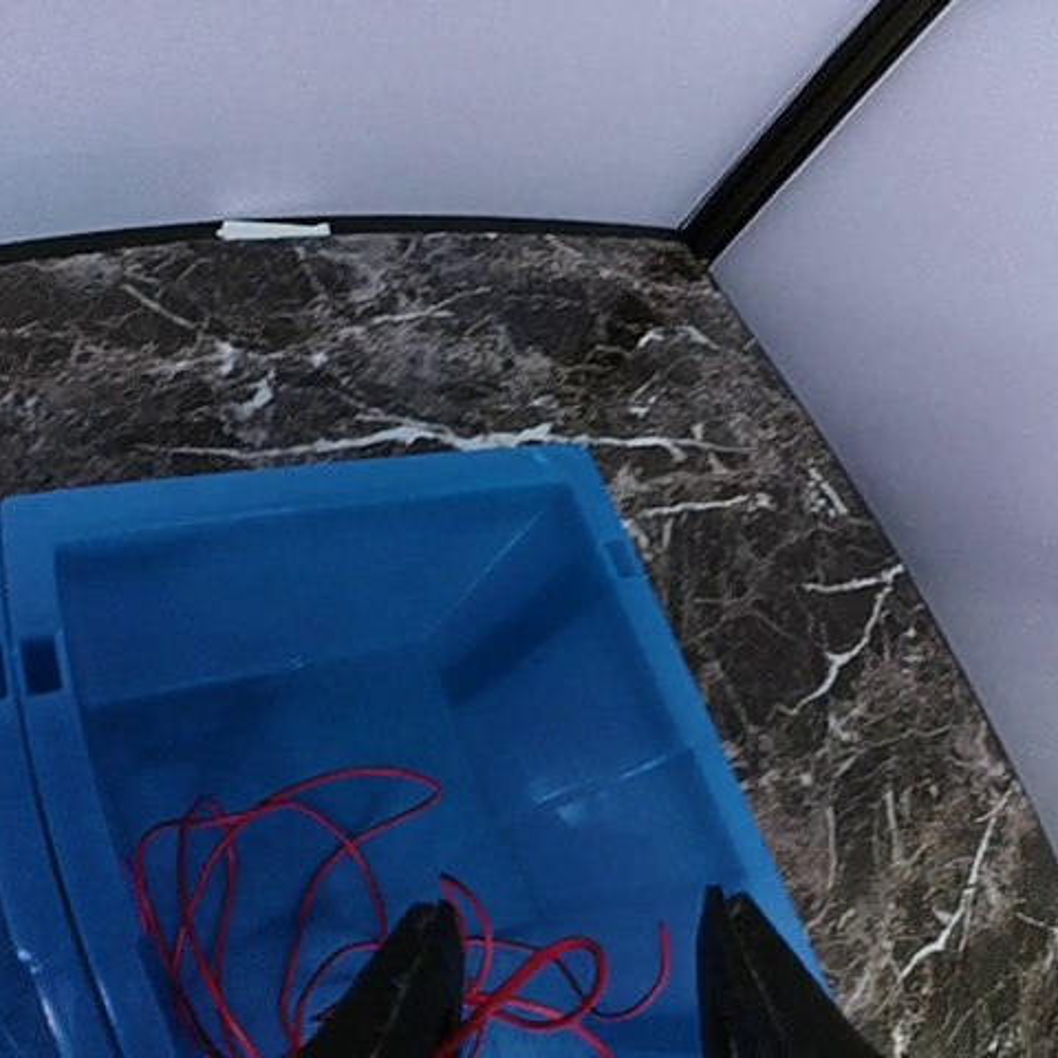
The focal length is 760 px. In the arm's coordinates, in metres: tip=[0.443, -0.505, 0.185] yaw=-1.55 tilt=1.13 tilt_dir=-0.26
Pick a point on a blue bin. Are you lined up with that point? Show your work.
Blue bin: at (232, 638)
Going straight down, the gripper lands at: (321, 965)
Gap right in the picture ~ -0.047 m
Gap up in the picture ~ 0.087 m
Picture right, in the arm's axes = (cos(yaw), sin(yaw)) = (cos(-1.55), sin(-1.55)) = (0.021, -1.000)
Picture up, in the arm's axes = (-sin(yaw), cos(yaw)) = (1.000, 0.021)
Move = gap right * picture right + gap up * picture up = -0.047 * (0.021, -1.000) + 0.087 * (1.000, 0.021) = (0.086, 0.049) m
New position = tip + move = (0.443, -0.505) + (0.086, 0.049) = (0.529, -0.456) m
Length of the move = sqrt(0.086**2 + 0.049**2) = 0.099 m
Lined up (within 0.02 m)? 0.099 >= 0.02, so no
